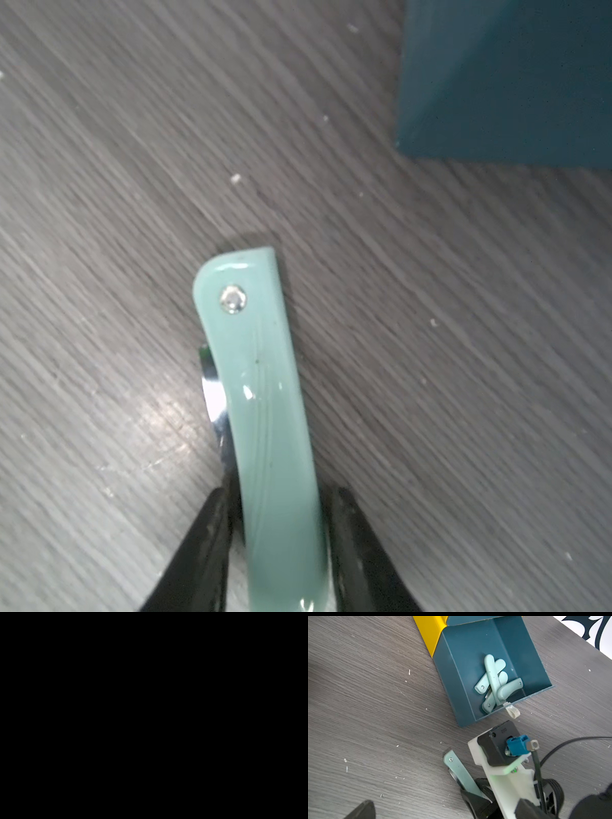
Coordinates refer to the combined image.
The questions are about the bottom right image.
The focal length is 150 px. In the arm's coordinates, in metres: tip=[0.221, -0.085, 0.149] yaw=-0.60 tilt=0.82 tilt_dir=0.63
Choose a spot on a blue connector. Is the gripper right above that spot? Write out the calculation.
Blue connector: pixel (517, 745)
Spot straight below the gripper: (411, 788)
Error right in the picture ~ 0.072 m
Error up in the picture ~ 0.042 m
Picture right, in the arm's axes = (cos(yaw), sin(yaw)) = (cos(-0.60), sin(-0.60)) = (0.825, -0.565)
Picture up, in the arm's axes = (-sin(yaw), cos(yaw)) = (0.565, 0.825)
Move = error right * picture right + error up * picture up = 0.072 * (0.825, -0.565) + 0.042 * (0.565, 0.825) = (0.083, -0.006) m
Goal = tip + move = (0.221, -0.085) + (0.083, -0.006) = (0.304, -0.091) m
Length of the move = sqrt(0.083**2 + (-0.006)**2) = 0.083 m
Lined up (within 0.02 m)? 0.083 >= 0.02, so no
